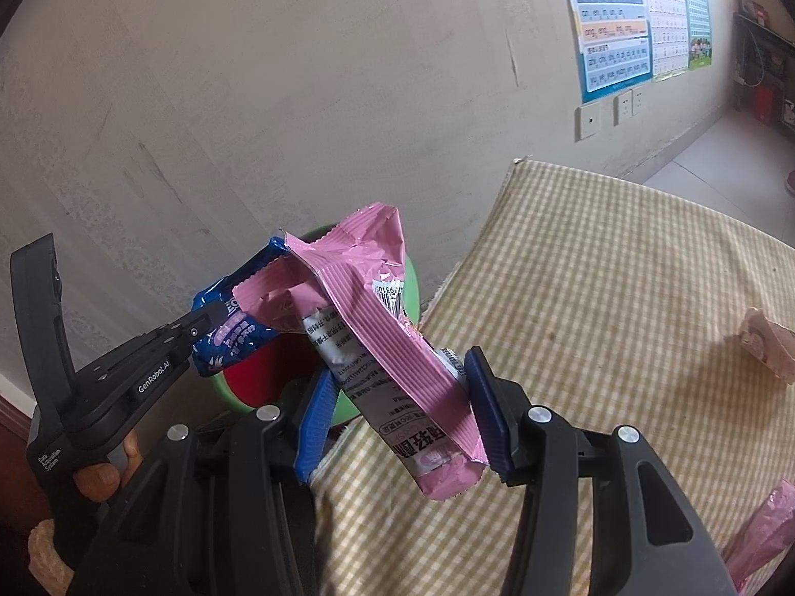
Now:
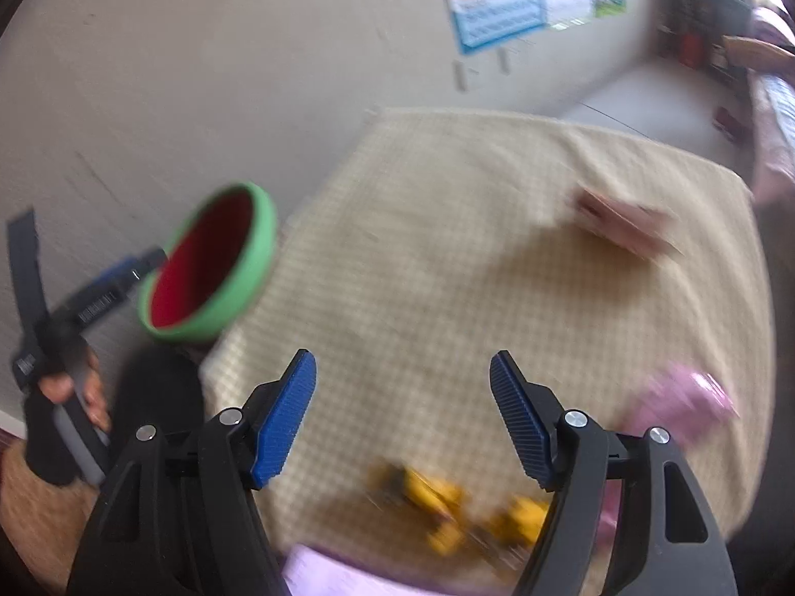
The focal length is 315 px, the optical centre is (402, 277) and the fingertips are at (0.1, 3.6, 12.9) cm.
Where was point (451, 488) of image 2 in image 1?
out of view
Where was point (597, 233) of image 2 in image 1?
[759, 356]
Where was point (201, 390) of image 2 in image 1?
[315, 502]
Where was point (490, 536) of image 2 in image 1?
out of view
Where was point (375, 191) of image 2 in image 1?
[546, 272]
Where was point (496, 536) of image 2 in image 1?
out of view
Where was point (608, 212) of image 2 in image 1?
[771, 337]
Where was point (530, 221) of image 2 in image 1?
[702, 334]
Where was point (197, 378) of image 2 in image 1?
[309, 487]
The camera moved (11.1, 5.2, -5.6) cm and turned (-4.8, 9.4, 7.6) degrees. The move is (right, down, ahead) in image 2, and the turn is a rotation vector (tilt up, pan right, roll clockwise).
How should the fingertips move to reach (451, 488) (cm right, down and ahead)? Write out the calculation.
In image 1: out of view, so can't triangulate
Estimated depth ≈ 17.0 cm
Right of the camera ≈ 3.2 cm
Down from the camera ≈ 13.8 cm
From the fingertips = (right, down, depth) − fingertips = (3.2, 13.8, 17.0) − (0.1, 3.6, 12.9) = (3.1, 10.2, 4.1) cm
Would the fingertips close on that exact spot? no
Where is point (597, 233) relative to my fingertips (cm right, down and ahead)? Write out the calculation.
In image 1: (759, 356)
Lens distortion: too large to triangulate
Estimated depth ≈ 22.9 cm
Right of the camera ≈ 16.7 cm
Down from the camera ≈ -3.7 cm
From the fingertips = (right, down, depth) − fingertips = (16.7, -3.7, 22.9) − (0.1, 3.6, 12.9) = (16.6, -7.3, 10.0) cm
Would the fingertips close on that exact spot? no
